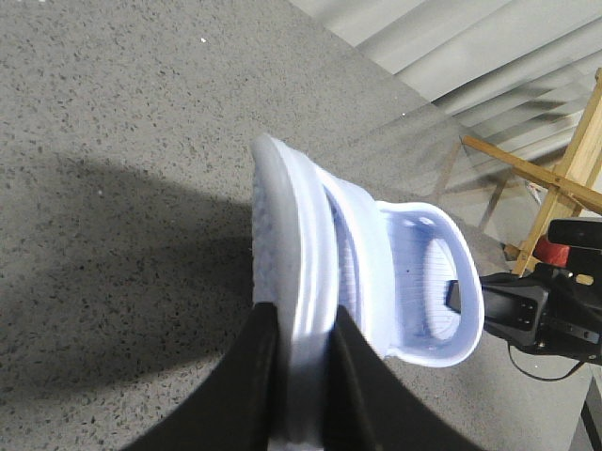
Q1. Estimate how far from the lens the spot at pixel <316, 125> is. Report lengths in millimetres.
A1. 454 mm

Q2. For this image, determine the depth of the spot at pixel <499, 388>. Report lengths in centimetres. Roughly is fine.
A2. 63 cm

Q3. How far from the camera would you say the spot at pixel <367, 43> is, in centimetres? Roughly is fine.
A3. 63 cm

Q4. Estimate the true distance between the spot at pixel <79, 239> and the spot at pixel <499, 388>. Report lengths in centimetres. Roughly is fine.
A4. 60 cm

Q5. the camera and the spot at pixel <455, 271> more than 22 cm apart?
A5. Yes

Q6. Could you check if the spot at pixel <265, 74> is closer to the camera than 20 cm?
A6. No

